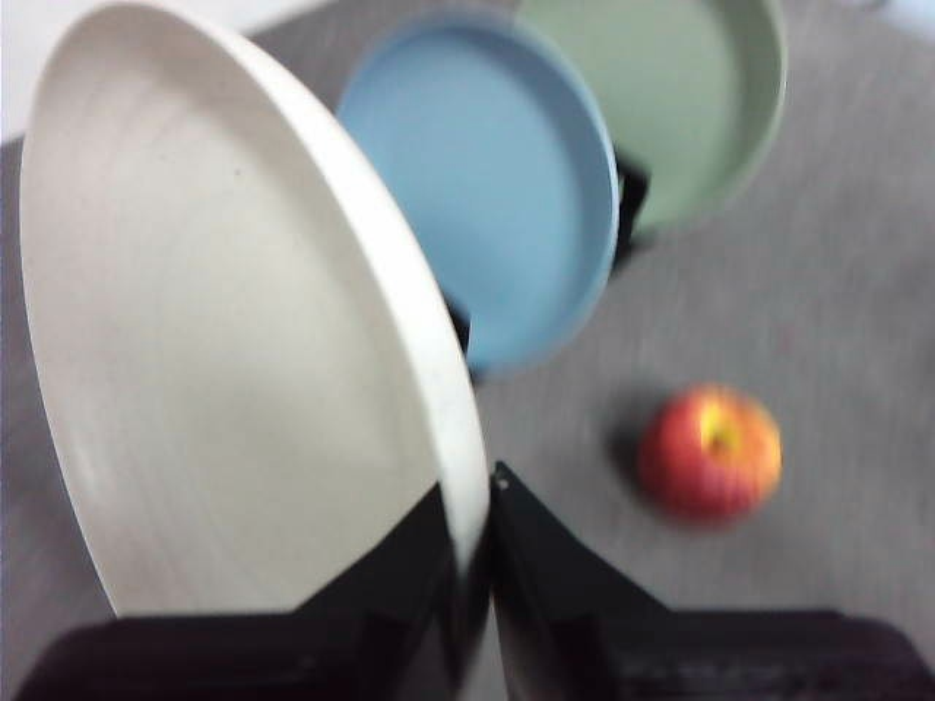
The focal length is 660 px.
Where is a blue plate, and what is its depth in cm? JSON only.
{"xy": [478, 127], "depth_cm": 36.7}
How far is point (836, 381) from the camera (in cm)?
44.3
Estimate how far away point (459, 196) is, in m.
0.381
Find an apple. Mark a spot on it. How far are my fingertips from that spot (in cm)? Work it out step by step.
Where the fingertips would meet: at (477, 485), depth ≈ 13.3 cm
Apple: at (709, 460), depth ≈ 33.6 cm
Ahead = object depth − fingertip depth = 33.6 − 13.3 = 20.3 cm
Right of the fingertips ≈ 11.7 cm
Down from the fingertips ≈ 2.8 cm
Total distance = √(ahead² + right² + down²) = √(20.3² + 11.7² + 2.8²) = 23.6 cm
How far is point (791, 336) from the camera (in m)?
0.461
